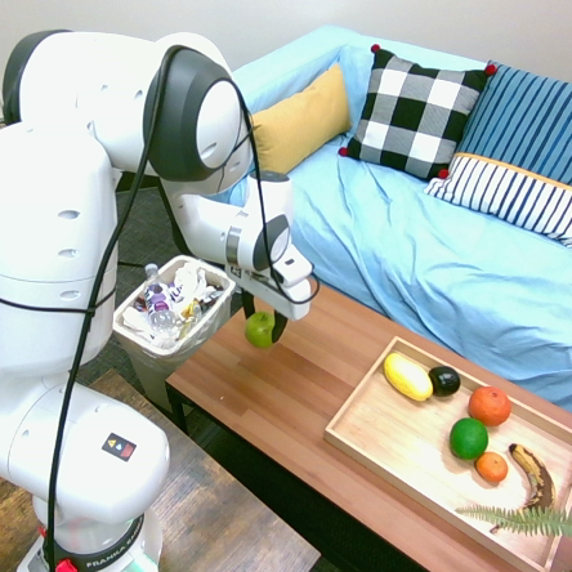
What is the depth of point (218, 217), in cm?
79.7
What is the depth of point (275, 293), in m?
0.941
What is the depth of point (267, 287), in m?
0.954
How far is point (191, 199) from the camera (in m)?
0.736
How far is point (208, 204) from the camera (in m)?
0.814
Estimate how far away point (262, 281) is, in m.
0.958
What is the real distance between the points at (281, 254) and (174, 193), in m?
0.211
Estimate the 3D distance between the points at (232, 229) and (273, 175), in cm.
12.0
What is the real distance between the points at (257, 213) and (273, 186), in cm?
6.0
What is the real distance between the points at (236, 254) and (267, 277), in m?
0.153
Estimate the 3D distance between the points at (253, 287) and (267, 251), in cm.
21.5
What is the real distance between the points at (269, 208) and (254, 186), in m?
0.050
